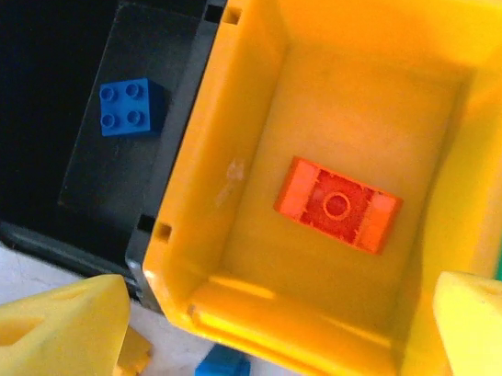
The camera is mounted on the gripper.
For a robot that picked up the orange lego @ x=355, y=212, which way would it carry it to reach the blue lego @ x=132, y=104, left or right in the frame?
Left.

Is a 40 millimeters forward movement of the gripper going to undershoot the orange lego @ x=355, y=212 with the fingertips? Reply YES or NO.
YES.

Which direction in the image, down or up, should the blue lego @ x=132, y=104 be moved toward the orange lego @ x=355, y=212?
Down.

